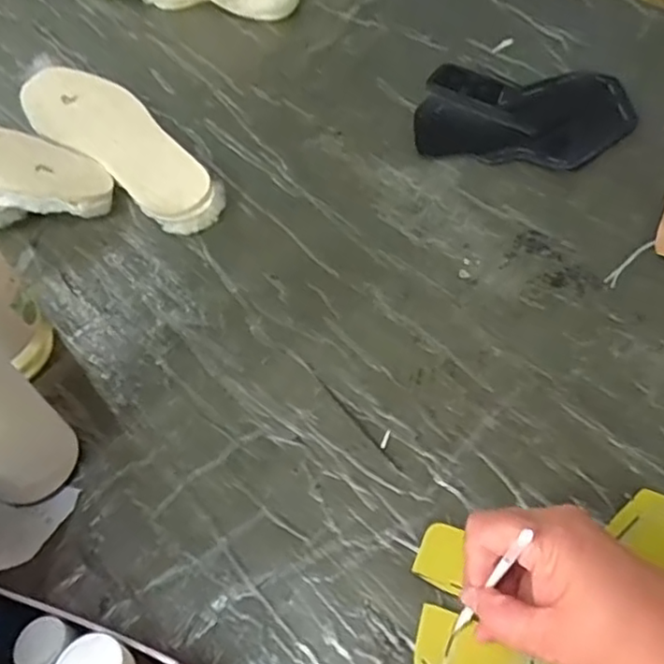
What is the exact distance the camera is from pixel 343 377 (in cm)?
48.0

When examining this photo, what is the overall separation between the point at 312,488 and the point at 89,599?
6.04 inches

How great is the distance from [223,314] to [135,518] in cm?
16.6

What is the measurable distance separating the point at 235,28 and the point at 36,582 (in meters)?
0.573

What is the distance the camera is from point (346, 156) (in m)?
0.602

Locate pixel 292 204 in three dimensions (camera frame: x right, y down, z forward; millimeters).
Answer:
(-35, -112, 575)

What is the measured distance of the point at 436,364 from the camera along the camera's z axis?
480 millimetres

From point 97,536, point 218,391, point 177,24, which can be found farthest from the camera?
point 177,24

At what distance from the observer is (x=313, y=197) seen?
22.65 inches

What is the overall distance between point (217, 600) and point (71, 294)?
0.275 m

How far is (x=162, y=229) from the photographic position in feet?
1.851

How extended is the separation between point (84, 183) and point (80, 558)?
0.310 m

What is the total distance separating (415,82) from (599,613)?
0.500 m

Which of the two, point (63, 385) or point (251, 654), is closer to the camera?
point (251, 654)

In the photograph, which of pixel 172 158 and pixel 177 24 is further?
pixel 177 24

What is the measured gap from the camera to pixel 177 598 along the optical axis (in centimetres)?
40.5

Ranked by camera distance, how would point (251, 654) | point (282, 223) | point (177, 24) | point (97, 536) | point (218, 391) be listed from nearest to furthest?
point (251, 654) < point (97, 536) < point (218, 391) < point (282, 223) < point (177, 24)

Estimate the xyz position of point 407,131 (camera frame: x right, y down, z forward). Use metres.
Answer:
(0.069, -0.184, 0.603)

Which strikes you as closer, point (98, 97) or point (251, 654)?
point (251, 654)

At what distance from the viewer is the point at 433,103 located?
0.611 meters

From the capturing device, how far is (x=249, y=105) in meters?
0.641

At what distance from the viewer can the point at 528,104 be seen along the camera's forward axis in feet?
1.999

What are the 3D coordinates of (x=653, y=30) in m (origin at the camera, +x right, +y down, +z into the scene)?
(0.313, -0.294, 0.640)
